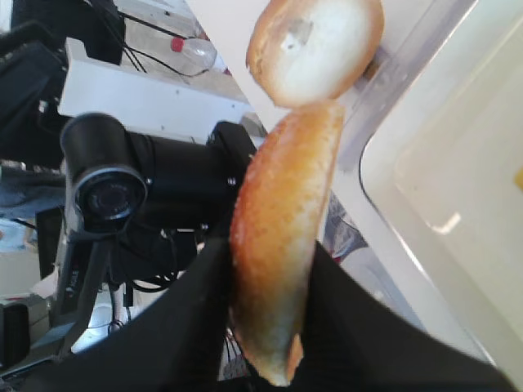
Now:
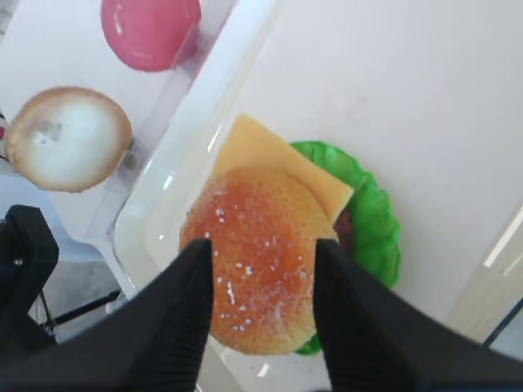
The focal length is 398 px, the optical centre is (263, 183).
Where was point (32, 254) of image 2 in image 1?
[242, 174]
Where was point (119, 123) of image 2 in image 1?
[372, 22]
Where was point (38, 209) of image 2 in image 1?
[242, 126]
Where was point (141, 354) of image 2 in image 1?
on the gripper
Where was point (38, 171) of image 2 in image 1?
[279, 84]
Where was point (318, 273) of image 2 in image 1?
on the gripper
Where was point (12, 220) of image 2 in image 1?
[220, 135]
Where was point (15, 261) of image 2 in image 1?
[229, 181]
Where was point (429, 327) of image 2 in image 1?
on the gripper
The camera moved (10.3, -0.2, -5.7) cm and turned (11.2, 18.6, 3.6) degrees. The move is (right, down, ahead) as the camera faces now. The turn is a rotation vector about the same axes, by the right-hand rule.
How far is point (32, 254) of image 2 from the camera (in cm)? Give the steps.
In image 1: (242, 174)
Lens distortion: small
Corrected for the turn = (242, 174) rotated by (-11.2, -18.6, -3.6) degrees = (105, 261)
Disparity in x = 105 - 32 = 73 px
Pixels from centre = 105 - 263 = -158 px
Depth = (focal length * move right - pixels from centre * move ahead) / disparity = (398 * 10.3 - (-158) * (-5.7)) / 73 = (4099.4 - 900.6) / 73 = 3198.8 / 73 = 43.8 cm
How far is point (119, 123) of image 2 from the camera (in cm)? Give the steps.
In image 1: (372, 22)
Lens distortion: small
Corrected for the turn = (372, 22) rotated by (-11.2, -18.6, -3.6) degrees = (231, 109)
Disparity in x = 231 - 119 = 112 px
Pixels from centre = 231 - 263 = -32 px
Depth = (focal length * move right - pixels from centre * move ahead) / disparity = (398 * 10.3 - (-32) * (-5.7)) / 112 = (4099.4 - 182.4) / 112 = 3917 / 112 = 35.0 cm
